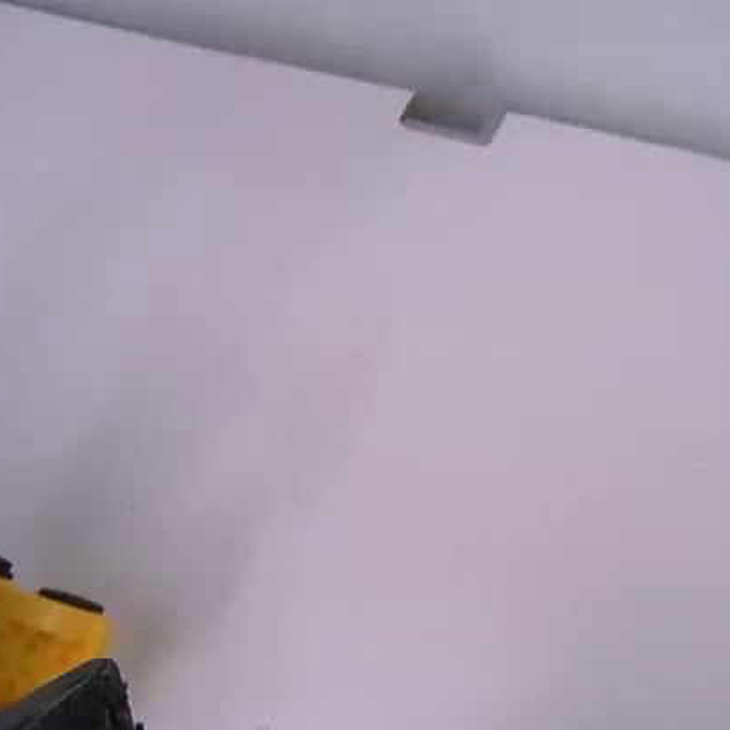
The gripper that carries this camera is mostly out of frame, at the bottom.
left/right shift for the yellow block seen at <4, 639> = Left: 19.1cm.
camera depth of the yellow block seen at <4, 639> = 28.6cm.
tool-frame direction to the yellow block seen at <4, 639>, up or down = Down.
